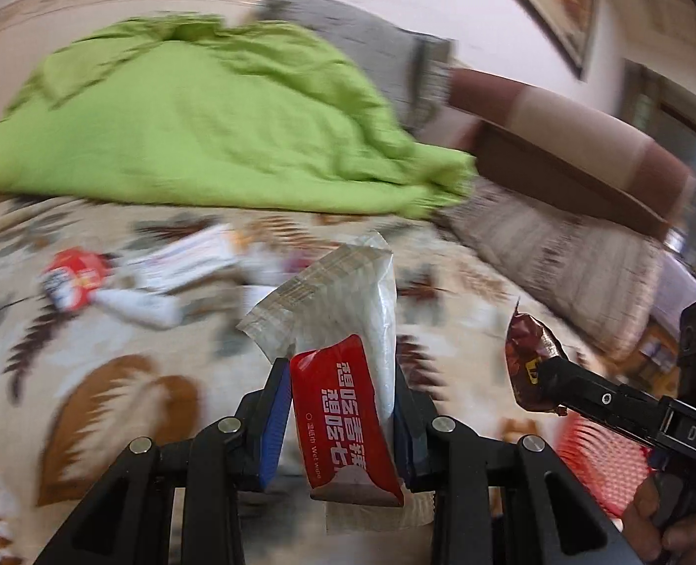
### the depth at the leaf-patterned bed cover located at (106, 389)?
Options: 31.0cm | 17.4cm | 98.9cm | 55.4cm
17.4cm

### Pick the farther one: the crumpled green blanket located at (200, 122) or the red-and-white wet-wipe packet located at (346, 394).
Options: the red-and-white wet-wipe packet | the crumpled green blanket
the crumpled green blanket

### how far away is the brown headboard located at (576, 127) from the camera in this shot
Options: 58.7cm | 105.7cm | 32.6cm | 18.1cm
58.7cm

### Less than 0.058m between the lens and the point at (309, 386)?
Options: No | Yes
No

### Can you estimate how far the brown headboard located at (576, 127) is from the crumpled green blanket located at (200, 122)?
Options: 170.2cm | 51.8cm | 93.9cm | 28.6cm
93.9cm

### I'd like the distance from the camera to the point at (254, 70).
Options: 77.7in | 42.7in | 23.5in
23.5in

